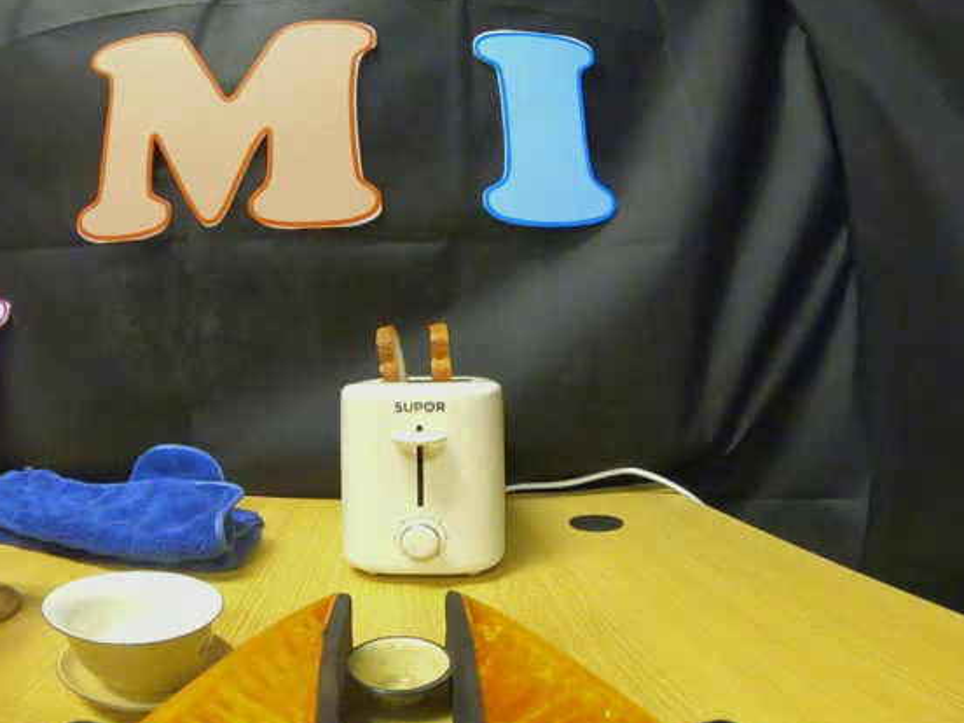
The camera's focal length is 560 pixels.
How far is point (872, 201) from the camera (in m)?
0.550
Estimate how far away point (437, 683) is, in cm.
11.2
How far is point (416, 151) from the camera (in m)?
0.620
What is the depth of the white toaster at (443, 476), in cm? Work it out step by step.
True size ≈ 12.4 cm
Edge pixels: (341, 476), (503, 476)
Size in pixels = 503 − 341 = 162 px
Distance = focal length × true size ÷ size in pixels = 560 × 12.4 ÷ 162 = 42.9 cm
